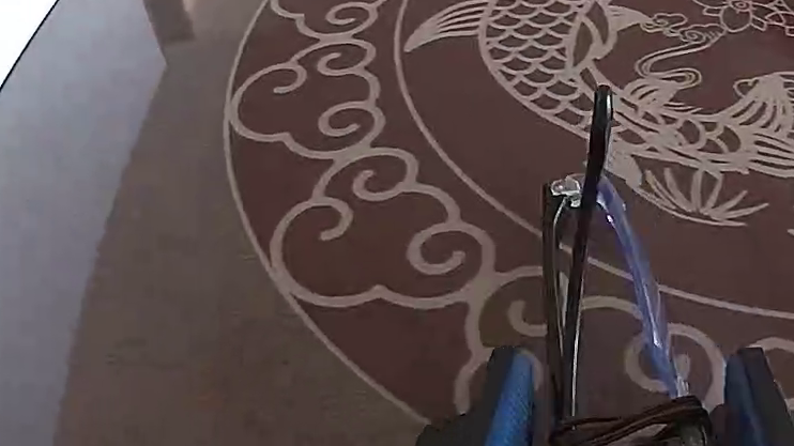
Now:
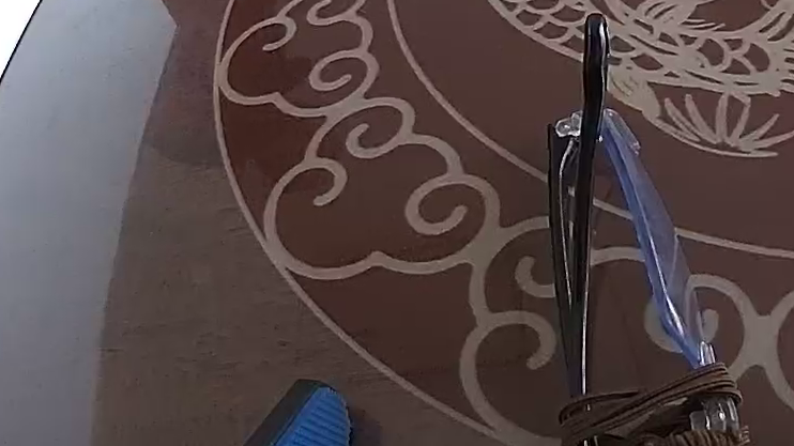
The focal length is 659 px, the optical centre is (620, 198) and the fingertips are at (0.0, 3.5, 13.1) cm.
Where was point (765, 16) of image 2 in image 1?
[738, 103]
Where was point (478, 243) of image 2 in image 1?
[475, 284]
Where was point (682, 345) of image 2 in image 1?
[663, 384]
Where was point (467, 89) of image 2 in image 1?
[467, 147]
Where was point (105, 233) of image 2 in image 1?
[102, 246]
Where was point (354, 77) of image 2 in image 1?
[362, 127]
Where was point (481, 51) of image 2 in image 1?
[480, 114]
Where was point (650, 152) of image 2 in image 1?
[633, 216]
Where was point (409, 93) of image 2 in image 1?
[413, 146]
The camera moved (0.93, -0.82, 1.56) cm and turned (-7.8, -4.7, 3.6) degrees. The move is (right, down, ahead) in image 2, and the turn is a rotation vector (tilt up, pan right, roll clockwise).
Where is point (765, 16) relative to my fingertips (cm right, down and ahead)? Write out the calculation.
Same point in image 1: (738, 103)
Lens distortion: too large to triangulate
Estimated depth ≈ 17.1 cm
Right of the camera ≈ 3.9 cm
Down from the camera ≈ -4.9 cm
Offset = (right, down, depth) − fingertips = (3.9, -4.9, 17.1) − (0.0, 3.5, 13.1) = (3.9, -8.4, 4.0) cm
Is that point where the fingertips would close? no
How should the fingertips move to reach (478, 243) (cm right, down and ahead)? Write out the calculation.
Same point in image 1: (475, 284)
Lens distortion: small
Corrected for the turn = (475, 284) rotated by (7.8, 4.7, -3.6) degrees = (535, 200)
Parallax in x = 535 − 478 = 57 px
Pixels from centre = 535 − 620 = -85 px
Depth = (focal length × move right − pixels from centre × move ahead) ÷ parallax = (659 × 0.93 − (-85) × 1.56) ÷ 57 = (612.87 − (-132.6)) ÷ 57 = 745.47 ÷ 57 = 13.1 cm
Right of the camera = (x − centre x) × depth ÷ focal length = (478 − 620) × 13.1 ÷ 659 = -2.8 cm
Down from the camera = (y − centre y) × depth ÷ focal length = (243 − 198) × 13.1 ÷ 659 = 0.9 cm
Offset = (right, down, depth) − fingertips = (-2.8, 0.9, 13.1) − (0.0, 3.5, 13.1) = (-2.8, -2.6, 0.0) cm
Is that point where the fingertips would close? no
